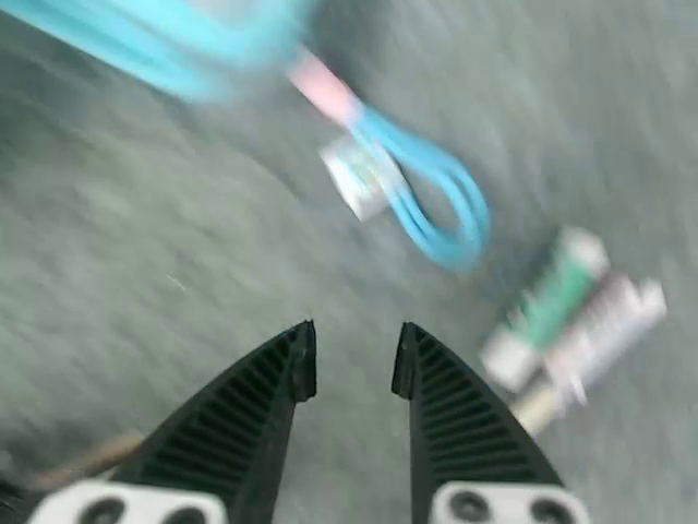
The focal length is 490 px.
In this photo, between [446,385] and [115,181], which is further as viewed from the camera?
[115,181]

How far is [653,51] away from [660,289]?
0.120 m

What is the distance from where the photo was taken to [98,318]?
9.02 inches

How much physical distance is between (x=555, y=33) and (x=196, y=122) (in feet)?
0.562

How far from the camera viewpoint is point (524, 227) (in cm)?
24.8

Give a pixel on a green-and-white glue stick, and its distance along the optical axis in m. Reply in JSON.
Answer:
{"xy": [539, 309], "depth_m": 0.241}

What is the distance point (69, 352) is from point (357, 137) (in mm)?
168

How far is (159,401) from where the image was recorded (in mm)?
240

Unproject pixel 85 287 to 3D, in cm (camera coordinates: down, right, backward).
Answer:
(1.2, -12.5, -22.6)

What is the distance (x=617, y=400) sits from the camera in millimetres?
272

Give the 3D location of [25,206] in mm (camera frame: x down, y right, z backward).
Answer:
(-24, -146, -216)

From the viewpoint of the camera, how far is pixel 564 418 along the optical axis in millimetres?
270

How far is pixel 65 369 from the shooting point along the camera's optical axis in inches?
9.11

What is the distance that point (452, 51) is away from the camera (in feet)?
0.750

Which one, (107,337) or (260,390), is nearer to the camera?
(260,390)

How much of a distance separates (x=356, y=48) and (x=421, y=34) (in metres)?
0.031

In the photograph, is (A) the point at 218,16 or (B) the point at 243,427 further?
(A) the point at 218,16

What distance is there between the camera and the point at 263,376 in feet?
0.358
